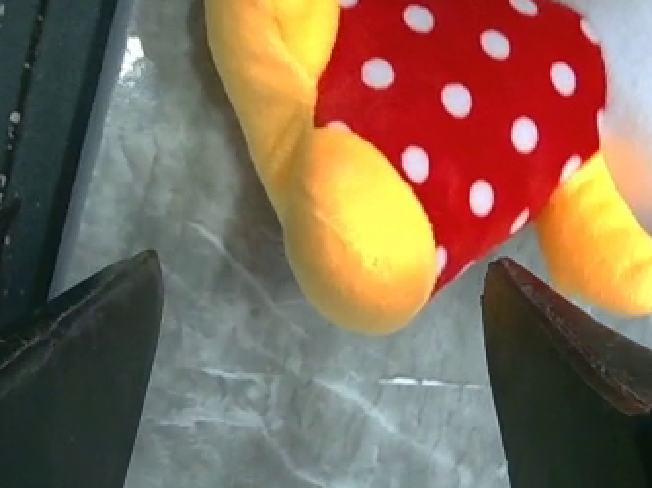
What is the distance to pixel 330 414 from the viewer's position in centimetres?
25.1

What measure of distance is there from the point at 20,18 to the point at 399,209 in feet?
0.333

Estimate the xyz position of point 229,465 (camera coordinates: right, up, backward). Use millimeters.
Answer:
(-29, -66, -236)

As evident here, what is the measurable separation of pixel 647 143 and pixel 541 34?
4.1cm

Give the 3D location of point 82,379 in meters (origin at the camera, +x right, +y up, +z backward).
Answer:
(-0.034, -0.019, -0.109)

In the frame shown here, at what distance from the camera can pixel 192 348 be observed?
0.222 meters

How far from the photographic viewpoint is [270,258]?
0.750 feet

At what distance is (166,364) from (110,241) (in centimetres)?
3.9

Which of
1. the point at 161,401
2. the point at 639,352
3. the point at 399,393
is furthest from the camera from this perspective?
the point at 399,393

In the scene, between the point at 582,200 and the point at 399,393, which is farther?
the point at 399,393

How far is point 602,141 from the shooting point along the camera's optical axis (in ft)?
0.664

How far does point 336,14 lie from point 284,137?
0.031m

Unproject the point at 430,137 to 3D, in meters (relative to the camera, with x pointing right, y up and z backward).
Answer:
(0.024, 0.025, -0.175)

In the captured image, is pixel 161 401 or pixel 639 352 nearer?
pixel 639 352

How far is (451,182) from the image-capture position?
17.9cm

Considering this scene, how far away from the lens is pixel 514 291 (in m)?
0.120

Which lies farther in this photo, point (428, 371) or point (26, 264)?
point (428, 371)

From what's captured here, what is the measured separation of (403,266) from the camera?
0.559 feet

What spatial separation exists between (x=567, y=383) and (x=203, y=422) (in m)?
0.156

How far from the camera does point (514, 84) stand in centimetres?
18.3

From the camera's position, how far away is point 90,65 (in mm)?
193

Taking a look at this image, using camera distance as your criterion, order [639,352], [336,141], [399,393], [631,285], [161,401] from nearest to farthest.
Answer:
[639,352], [336,141], [631,285], [161,401], [399,393]

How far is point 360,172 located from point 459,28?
46 millimetres
